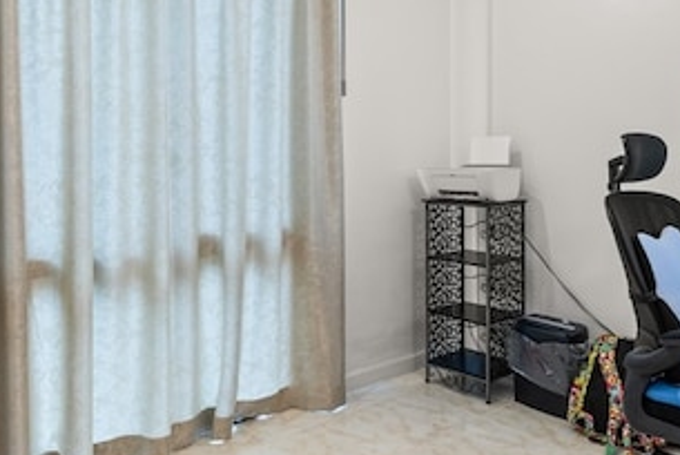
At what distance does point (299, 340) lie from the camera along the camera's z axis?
10.5ft

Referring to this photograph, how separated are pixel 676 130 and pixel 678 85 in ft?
0.67

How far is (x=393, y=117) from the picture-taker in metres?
3.59

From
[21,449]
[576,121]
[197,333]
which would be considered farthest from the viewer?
[576,121]

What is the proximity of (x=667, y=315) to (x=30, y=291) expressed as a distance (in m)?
2.10

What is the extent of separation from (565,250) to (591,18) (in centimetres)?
119

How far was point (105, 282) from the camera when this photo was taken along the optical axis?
2.60 metres

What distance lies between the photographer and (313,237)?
3.13 m

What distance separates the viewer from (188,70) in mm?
2647

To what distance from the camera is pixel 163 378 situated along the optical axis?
273 centimetres

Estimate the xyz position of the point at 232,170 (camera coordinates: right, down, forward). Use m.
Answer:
(-0.47, -0.26, 2.87)

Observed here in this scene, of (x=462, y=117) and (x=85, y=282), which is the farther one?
(x=462, y=117)

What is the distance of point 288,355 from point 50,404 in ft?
3.52

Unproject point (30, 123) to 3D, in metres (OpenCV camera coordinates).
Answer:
(-1.11, -0.38, 2.34)

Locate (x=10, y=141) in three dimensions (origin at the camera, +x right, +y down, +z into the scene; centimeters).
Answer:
(-111, -30, 220)

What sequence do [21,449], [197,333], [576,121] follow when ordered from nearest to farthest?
[21,449], [197,333], [576,121]

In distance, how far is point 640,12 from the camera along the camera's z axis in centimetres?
302

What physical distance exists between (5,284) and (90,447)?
0.69 m

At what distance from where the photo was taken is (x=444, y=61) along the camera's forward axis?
3798 millimetres

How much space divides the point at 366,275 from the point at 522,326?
0.83 m

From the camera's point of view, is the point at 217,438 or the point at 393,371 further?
the point at 393,371

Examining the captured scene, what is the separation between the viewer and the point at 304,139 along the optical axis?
10.1 feet
